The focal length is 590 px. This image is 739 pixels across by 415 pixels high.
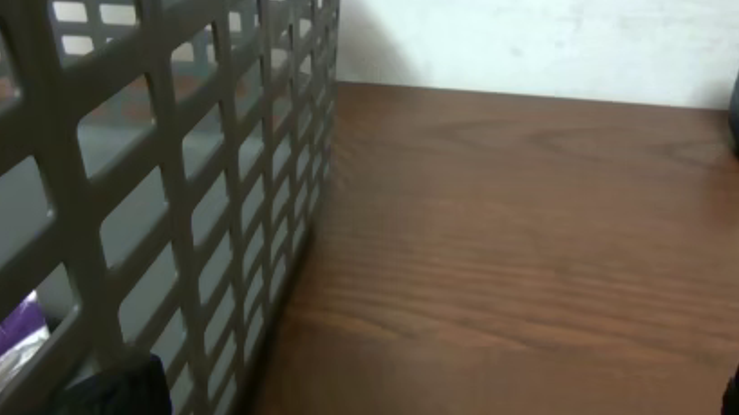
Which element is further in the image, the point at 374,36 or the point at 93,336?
the point at 374,36

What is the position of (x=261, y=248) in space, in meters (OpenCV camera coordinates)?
(-0.046, 0.017, 0.262)

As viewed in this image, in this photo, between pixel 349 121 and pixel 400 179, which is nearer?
pixel 400 179

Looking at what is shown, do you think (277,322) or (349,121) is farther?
(349,121)

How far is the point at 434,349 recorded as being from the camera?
323 millimetres

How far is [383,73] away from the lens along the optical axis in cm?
62.0

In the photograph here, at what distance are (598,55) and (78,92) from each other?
0.55 meters

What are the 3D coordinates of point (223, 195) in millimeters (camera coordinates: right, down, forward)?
(-50, -4, 211)

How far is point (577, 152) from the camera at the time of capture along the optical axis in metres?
0.50

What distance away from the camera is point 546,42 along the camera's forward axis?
0.57 metres

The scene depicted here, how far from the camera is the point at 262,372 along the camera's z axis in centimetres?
31.5

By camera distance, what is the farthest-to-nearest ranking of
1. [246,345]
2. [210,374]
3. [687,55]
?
[687,55]
[246,345]
[210,374]

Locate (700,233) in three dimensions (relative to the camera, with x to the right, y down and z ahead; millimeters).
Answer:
(237, 19, 396)

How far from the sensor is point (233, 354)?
24.5 centimetres

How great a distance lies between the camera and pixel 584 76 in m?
0.58

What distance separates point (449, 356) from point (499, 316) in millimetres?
43

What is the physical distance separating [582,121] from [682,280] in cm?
22.7

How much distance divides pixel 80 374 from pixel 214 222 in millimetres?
72

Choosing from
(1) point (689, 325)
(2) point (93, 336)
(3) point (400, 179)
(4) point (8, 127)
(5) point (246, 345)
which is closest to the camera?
(4) point (8, 127)

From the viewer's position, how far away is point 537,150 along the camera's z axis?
1.631ft

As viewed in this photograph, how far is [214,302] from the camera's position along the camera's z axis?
20.9 centimetres

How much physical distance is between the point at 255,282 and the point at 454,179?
232mm

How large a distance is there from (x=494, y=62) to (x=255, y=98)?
41.9 cm
